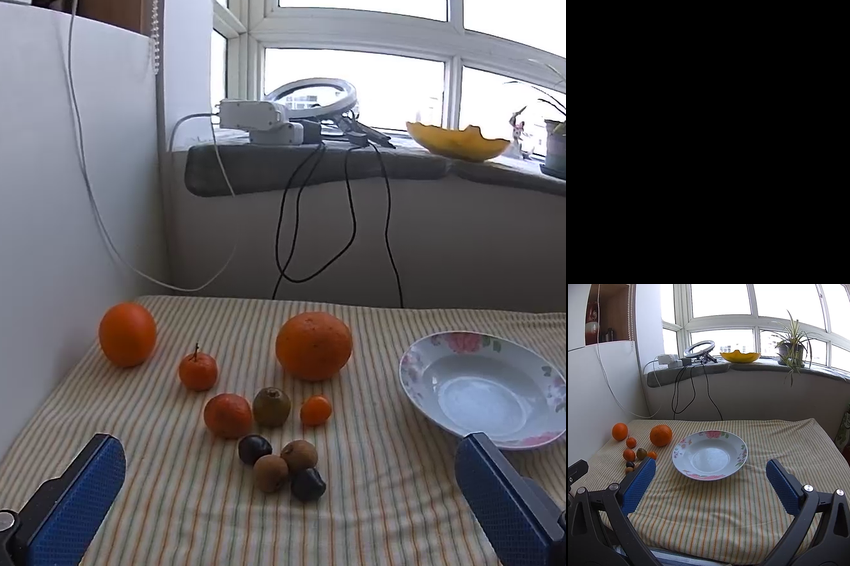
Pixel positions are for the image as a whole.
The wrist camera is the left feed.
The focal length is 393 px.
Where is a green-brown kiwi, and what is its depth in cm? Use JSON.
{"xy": [271, 407], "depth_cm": 32.4}
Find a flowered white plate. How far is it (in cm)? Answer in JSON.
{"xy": [486, 389], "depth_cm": 35.9}
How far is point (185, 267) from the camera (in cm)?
67.4
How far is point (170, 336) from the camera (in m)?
0.452
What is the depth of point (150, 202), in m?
0.583
